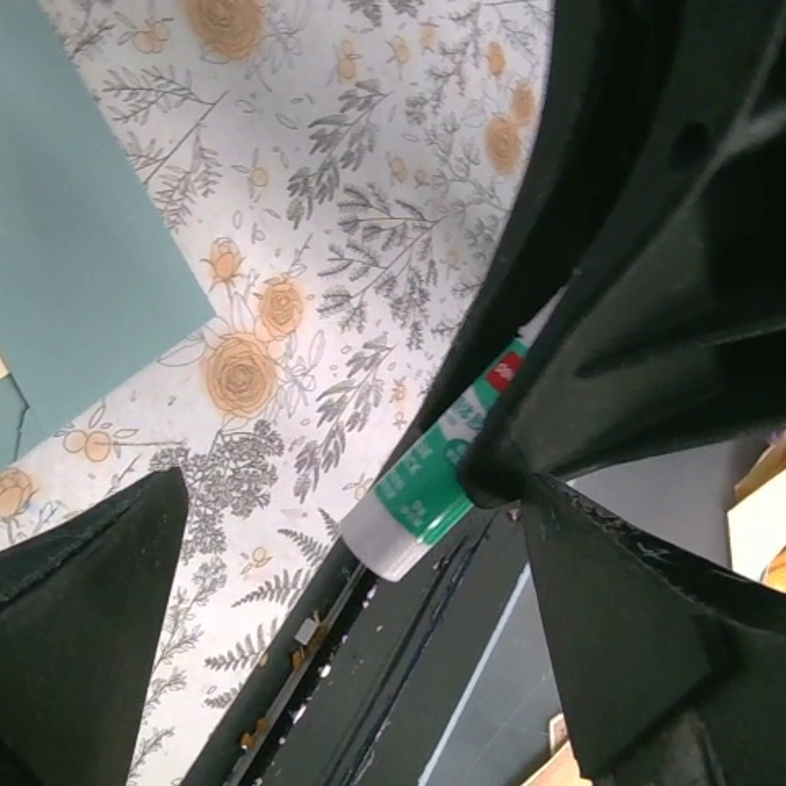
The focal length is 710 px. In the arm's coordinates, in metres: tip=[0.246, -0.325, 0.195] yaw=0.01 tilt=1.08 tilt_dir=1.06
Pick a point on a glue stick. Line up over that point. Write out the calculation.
Glue stick: pixel (416, 503)
Where the gripper would land: (46, 446)
Error right in the image ≈ 0.015 m
Error up in the image ≈ -0.004 m
Image right, in the arm's axes = (cos(yaw), sin(yaw)) = (cos(0.01), sin(0.01)) = (1.000, 0.010)
Image up, in the arm's axes = (-sin(yaw), cos(yaw)) = (-0.010, 1.000)
Move = error right × image right + error up × image up = 0.015 × (1.000, 0.010) + (-0.004) × (-0.010, 1.000) = (0.015, -0.004) m
Goal = tip + move = (0.246, -0.325) + (0.015, -0.004) = (0.261, -0.329) m
Length of the move = √(0.015² + (-0.004)²) = 0.016 m
Lined up already (within 0.02 m)? 0.016 < 0.02, so yes
